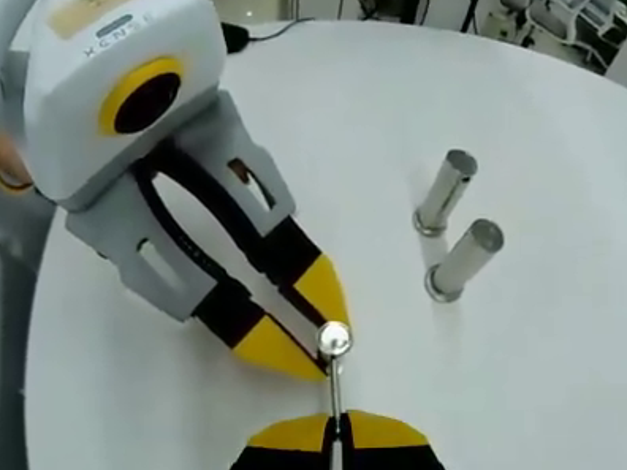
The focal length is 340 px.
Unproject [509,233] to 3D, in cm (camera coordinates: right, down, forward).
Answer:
(14.7, -0.4, 22.4)

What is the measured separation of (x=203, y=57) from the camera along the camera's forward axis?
0.278ft

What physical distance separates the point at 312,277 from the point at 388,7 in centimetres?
230.5

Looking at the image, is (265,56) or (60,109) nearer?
(60,109)

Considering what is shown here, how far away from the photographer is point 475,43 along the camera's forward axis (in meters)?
0.394

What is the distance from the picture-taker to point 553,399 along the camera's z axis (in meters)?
0.159

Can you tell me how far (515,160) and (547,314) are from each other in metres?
0.148

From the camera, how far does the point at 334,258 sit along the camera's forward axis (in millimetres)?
210

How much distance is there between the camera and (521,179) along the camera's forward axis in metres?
0.254

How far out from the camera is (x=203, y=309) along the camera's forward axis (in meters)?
0.124

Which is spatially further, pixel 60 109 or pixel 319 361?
pixel 319 361

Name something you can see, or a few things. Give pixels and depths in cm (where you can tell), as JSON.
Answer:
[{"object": "thin cotter pin", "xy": [333, 385]}, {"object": "held metal pin", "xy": [333, 337], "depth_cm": 12.2}]

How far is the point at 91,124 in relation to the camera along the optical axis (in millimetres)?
68

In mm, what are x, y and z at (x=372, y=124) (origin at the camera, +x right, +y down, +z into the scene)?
(50, -97, 277)

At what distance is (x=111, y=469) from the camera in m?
0.136

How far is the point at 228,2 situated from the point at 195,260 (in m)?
2.953

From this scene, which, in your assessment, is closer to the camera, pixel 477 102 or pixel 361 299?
pixel 361 299

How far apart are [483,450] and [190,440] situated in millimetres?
169
